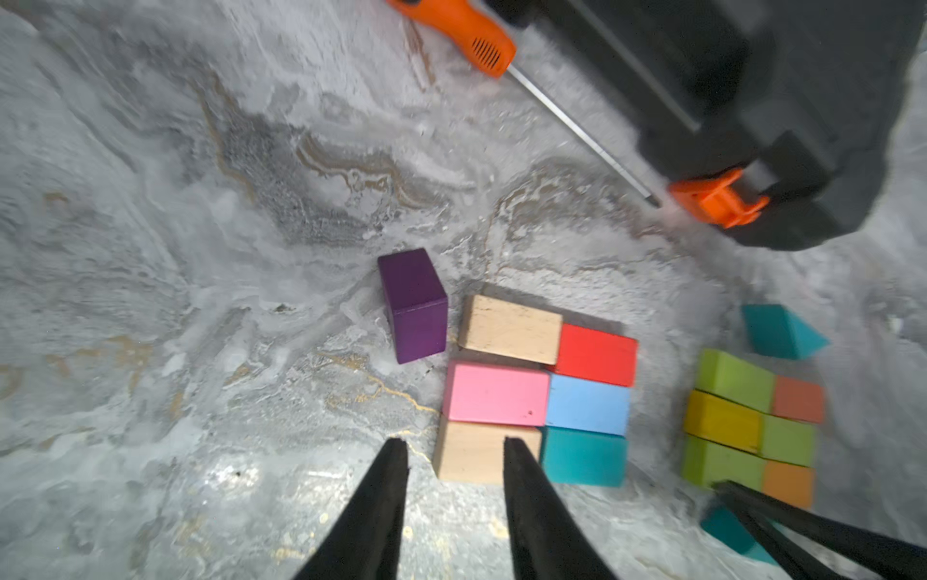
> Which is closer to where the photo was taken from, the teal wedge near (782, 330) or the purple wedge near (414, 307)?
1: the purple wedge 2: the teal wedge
1
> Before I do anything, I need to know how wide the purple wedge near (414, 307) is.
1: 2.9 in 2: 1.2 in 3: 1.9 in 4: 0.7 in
2
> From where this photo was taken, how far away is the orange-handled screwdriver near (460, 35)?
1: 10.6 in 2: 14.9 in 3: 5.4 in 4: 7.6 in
4
